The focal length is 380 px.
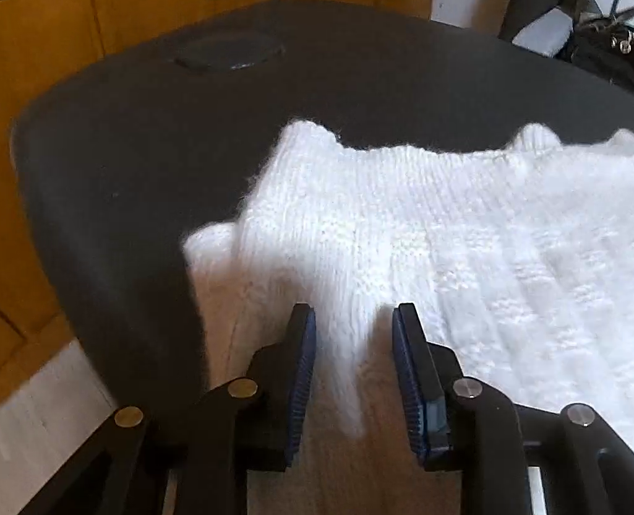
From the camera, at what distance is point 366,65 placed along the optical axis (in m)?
0.352

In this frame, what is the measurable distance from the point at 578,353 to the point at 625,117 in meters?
0.342

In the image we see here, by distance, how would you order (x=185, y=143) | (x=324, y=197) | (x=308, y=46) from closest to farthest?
(x=324, y=197) → (x=185, y=143) → (x=308, y=46)

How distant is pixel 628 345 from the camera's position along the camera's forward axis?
0.098 metres

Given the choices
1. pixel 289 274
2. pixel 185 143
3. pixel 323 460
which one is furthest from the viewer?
pixel 185 143

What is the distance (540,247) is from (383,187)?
7.7 centimetres

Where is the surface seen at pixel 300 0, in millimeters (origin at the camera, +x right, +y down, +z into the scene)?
(-39, -448, 563)

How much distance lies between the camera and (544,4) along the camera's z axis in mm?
705

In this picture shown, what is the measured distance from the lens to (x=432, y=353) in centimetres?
9.3

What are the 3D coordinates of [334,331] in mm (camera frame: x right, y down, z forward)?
(6, 24, 121)

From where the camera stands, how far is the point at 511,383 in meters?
0.102

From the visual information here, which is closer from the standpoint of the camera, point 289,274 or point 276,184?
point 289,274

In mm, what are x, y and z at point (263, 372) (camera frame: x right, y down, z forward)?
(-13, 28, 91)

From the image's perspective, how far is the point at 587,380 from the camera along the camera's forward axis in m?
0.095

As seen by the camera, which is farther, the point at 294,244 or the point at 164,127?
the point at 164,127

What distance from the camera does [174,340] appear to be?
16.7 cm

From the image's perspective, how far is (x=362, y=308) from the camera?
125 mm

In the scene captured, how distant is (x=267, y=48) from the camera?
40.2 centimetres

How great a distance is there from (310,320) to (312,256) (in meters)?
0.033

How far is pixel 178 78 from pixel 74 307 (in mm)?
280

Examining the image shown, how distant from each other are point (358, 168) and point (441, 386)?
126mm

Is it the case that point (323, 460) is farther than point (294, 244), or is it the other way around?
point (294, 244)

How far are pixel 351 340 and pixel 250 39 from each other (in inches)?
17.59
